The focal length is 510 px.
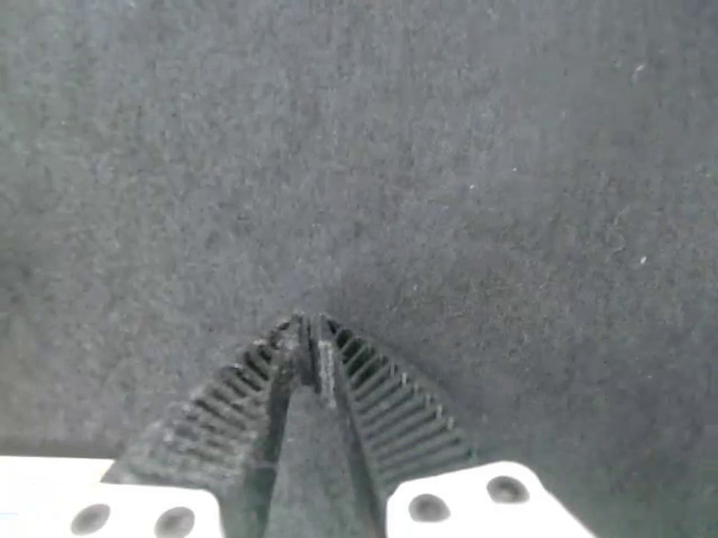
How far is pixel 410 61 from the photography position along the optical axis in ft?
0.413

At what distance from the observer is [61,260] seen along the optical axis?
0.129m

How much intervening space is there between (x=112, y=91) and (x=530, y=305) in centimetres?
11.8

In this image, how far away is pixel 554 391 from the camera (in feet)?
0.444

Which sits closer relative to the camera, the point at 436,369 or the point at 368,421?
the point at 368,421

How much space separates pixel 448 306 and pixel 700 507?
9.1 centimetres

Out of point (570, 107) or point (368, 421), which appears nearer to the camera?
point (368, 421)

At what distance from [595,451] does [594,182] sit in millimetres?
71

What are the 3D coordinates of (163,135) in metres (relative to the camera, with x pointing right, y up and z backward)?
(-0.047, 0.031, -0.126)

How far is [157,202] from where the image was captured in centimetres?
12.8

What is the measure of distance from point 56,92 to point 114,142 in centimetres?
1.8

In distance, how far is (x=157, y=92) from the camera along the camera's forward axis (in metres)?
0.125

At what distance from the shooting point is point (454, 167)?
12.9 cm

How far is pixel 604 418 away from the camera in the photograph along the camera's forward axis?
0.447 feet

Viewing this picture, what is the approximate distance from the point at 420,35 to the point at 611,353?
3.75 inches

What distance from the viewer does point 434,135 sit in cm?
12.8

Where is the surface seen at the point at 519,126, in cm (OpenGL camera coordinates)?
(4.2, 3.4, -12.8)

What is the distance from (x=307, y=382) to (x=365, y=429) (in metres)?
0.034

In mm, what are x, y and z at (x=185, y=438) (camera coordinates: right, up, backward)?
(-28, -30, -87)

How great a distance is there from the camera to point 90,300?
13.0 centimetres
